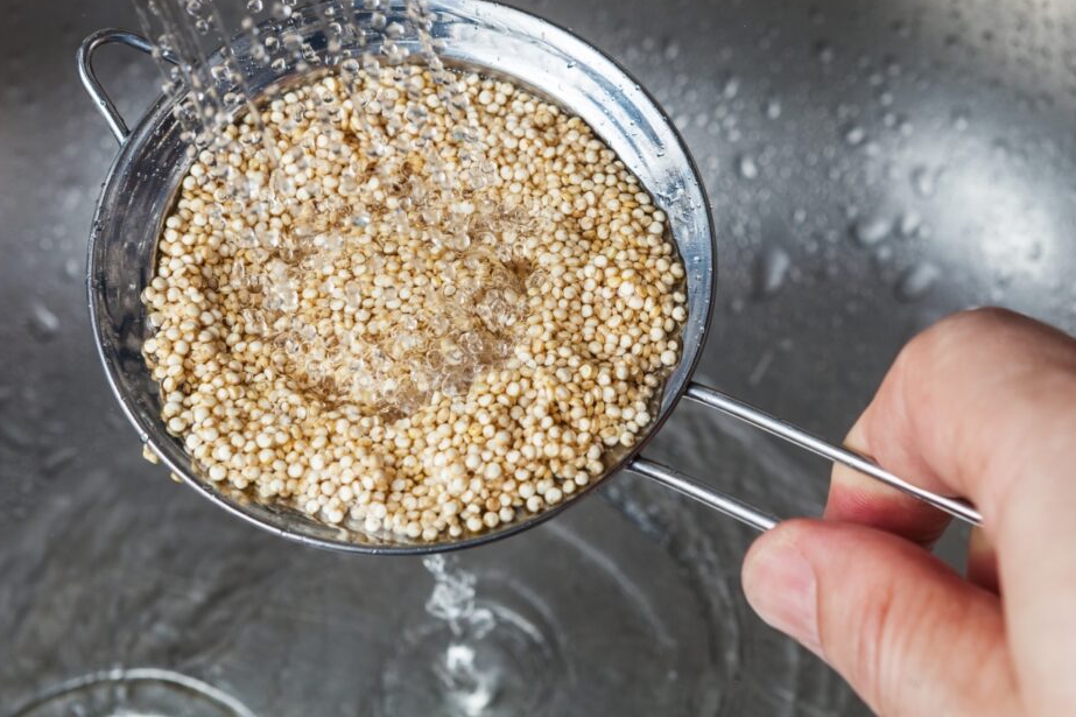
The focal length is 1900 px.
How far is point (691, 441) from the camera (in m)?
0.359
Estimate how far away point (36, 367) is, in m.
0.361
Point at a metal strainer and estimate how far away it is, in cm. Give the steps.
Pixel: (463, 50)
Opposite edges: (99, 211), (973, 512)
Apparent size = √((973 - 99)² + (512 - 211)²) = 924 px
Physical size ≈ 14.5 cm
Distance from the camera = focal length × physical size / apparent size = 1900 × 14.5 / 924 = 29.8 cm
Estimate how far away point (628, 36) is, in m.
0.377
